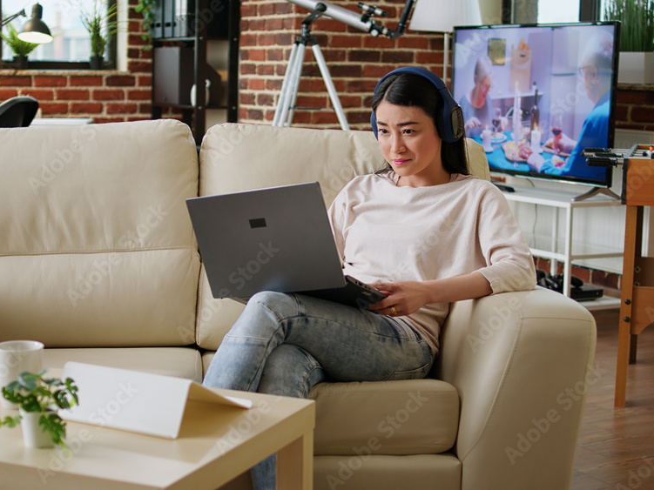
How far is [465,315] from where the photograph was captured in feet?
5.82

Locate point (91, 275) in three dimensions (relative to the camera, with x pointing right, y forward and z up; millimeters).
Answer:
(-558, 2043, -72)

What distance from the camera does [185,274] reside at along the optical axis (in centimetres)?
208

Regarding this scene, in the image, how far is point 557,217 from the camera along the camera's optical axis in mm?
3961

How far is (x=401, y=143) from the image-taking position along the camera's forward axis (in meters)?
1.89

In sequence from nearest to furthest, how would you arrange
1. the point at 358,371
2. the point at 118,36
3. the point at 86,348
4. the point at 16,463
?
the point at 16,463, the point at 358,371, the point at 86,348, the point at 118,36

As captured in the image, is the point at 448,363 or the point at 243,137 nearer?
the point at 448,363

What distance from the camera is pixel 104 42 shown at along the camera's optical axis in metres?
5.40

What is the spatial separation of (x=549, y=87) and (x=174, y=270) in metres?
2.21

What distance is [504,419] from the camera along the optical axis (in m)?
1.59

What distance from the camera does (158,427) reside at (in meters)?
1.21

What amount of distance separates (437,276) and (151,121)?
86cm

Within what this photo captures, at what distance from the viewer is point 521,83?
382 cm

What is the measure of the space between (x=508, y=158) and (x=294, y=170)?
2.05 metres

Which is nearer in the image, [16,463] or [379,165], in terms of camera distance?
[16,463]

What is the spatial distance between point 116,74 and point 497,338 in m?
4.27

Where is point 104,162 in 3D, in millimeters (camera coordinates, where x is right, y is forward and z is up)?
(-544, 2102, 202)

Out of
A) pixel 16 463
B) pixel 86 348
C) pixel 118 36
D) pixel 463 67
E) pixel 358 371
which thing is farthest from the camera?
pixel 118 36

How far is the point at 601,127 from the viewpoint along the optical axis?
3.47 m

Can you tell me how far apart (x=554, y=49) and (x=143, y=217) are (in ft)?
7.32

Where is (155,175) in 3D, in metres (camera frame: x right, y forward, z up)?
(-0.42, 2.11, 0.17)

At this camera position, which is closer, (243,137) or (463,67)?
(243,137)

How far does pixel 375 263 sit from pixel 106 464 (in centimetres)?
92
